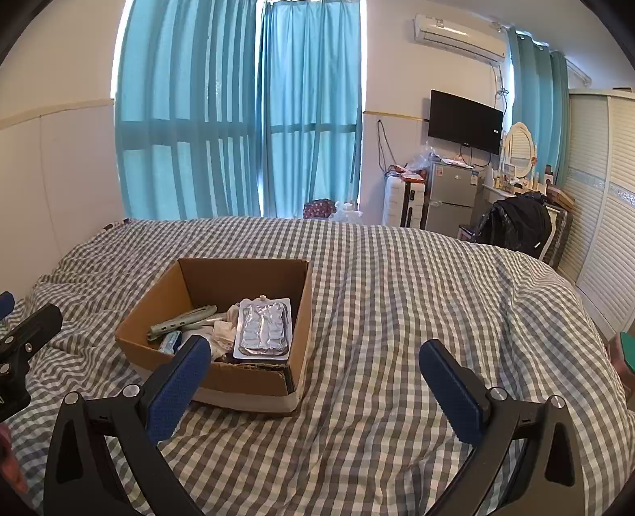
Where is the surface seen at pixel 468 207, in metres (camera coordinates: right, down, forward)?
(1.180, -0.405, 1.675)

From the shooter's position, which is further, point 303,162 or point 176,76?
point 303,162

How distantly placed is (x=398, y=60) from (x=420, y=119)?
576 mm

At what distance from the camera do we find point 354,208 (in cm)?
224.9

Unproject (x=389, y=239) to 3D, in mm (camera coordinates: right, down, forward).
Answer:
(165, -44, 560)

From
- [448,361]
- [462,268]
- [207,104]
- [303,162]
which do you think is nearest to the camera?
[448,361]

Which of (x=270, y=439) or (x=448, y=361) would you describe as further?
(x=270, y=439)

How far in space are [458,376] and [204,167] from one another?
5.066ft

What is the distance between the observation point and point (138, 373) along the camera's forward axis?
231 mm

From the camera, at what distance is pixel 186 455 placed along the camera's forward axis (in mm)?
179

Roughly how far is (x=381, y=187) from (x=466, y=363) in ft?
6.601

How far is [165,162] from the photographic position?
99.4 centimetres

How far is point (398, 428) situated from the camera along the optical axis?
21.2 cm

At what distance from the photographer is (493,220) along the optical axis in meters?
1.077

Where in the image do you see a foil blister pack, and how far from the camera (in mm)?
(264, 327), 286 mm

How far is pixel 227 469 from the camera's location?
0.581 feet

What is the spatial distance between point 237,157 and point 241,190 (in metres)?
0.270

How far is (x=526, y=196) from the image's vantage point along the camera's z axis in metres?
0.997
